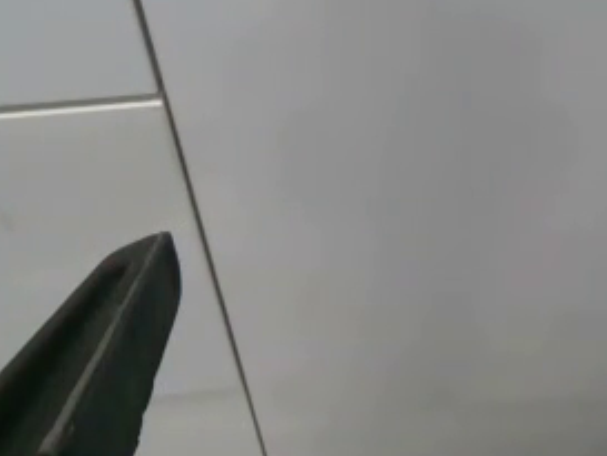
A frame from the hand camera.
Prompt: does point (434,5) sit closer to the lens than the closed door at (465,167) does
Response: Yes

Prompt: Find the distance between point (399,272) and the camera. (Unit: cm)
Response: 39.4 centimetres or so.

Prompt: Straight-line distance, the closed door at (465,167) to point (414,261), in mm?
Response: 68 millimetres or so.

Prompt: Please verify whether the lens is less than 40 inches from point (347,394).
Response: Yes

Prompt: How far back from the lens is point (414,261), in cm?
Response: Roughly 38.7 centimetres.

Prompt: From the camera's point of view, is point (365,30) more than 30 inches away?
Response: No

